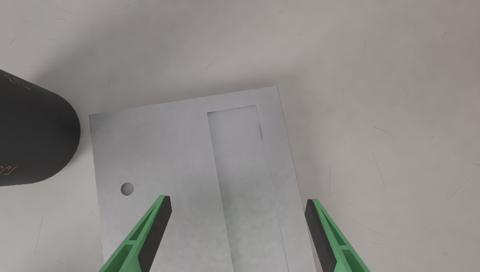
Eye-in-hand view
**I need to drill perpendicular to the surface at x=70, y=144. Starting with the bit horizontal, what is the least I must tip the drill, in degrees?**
About 0°.

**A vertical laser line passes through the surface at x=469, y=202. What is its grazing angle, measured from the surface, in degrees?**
About 90°.

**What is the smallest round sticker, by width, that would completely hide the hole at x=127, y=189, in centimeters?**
About 0.8 cm.

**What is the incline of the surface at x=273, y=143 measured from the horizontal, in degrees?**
About 0°.

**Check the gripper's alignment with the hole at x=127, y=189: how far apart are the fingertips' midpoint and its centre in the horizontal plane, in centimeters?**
About 7.0 cm.

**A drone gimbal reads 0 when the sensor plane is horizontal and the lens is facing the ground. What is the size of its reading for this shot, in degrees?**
About 9°.

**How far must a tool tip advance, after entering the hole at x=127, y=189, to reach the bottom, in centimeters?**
About 0.4 cm.

